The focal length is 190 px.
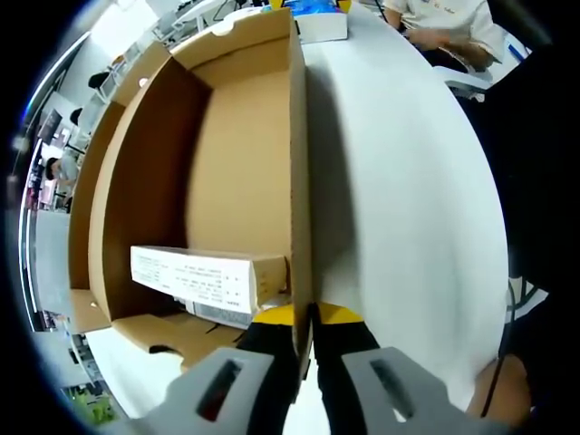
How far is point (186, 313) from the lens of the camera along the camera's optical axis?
13.5 centimetres

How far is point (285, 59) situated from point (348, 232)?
215 millimetres

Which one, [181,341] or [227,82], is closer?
[181,341]

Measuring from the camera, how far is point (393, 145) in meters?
0.156

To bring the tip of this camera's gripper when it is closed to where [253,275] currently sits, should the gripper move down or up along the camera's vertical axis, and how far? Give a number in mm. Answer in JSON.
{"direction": "up", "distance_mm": 23}

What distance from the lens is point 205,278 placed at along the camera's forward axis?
0.093m

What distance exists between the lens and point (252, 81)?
0.636 ft

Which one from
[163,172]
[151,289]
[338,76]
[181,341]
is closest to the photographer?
[181,341]

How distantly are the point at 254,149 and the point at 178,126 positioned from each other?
107 mm

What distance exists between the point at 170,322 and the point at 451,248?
0.803ft

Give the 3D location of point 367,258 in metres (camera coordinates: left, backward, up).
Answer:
(-0.052, -0.146, -0.030)

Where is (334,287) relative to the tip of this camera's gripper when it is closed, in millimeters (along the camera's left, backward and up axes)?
(-29, -22, -3)

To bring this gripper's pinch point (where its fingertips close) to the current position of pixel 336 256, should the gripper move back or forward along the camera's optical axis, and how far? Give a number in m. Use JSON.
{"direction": "forward", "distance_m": 0.026}

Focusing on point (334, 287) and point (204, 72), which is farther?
point (204, 72)

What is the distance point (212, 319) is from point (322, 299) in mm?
90

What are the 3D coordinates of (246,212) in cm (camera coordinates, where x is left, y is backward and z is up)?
(4.9, -16.4, 0.7)

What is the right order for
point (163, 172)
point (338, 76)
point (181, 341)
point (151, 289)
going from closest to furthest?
point (181, 341), point (151, 289), point (163, 172), point (338, 76)

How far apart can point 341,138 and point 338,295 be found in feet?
0.457

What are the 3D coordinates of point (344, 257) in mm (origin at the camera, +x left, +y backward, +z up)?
(-34, -149, -29)

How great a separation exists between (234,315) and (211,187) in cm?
12.3

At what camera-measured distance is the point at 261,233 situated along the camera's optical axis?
6.29 inches

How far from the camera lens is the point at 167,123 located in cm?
15.3

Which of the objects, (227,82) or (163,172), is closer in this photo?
(163,172)

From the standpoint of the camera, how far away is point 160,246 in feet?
0.492

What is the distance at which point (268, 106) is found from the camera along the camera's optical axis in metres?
0.182

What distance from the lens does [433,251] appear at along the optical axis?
13.6 cm

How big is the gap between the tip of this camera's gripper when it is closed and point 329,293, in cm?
3.4
